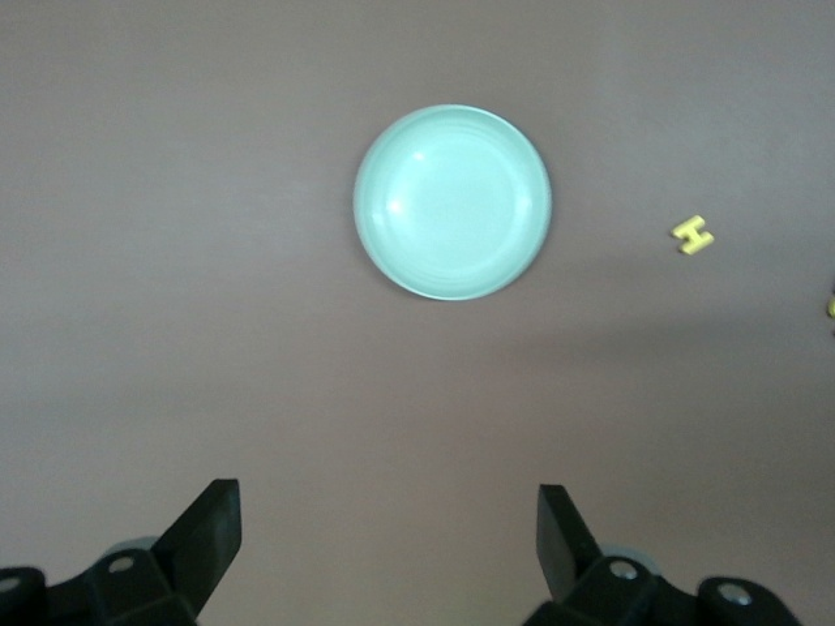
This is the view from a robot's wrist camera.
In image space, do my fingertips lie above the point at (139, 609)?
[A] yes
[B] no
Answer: [A]
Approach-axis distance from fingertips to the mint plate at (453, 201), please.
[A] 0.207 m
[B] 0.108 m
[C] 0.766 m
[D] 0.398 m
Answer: [D]
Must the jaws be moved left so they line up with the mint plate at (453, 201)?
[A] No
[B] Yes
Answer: [A]
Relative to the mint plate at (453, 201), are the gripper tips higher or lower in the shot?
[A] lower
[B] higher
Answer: [A]
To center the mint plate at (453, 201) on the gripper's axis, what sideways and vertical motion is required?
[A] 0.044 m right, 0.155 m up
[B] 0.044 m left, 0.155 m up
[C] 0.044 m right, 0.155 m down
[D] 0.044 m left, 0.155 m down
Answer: [A]
